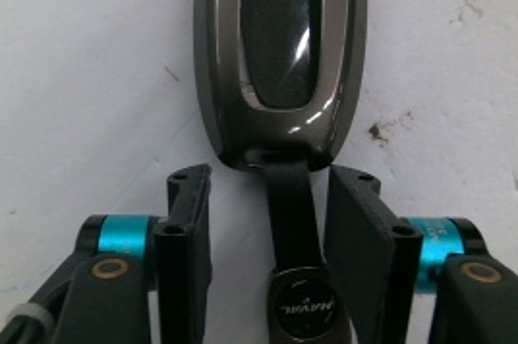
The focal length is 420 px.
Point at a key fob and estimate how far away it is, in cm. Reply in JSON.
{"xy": [281, 0], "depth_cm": 10.0}
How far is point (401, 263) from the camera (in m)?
0.07
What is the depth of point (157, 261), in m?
0.07
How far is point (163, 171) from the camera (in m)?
0.12
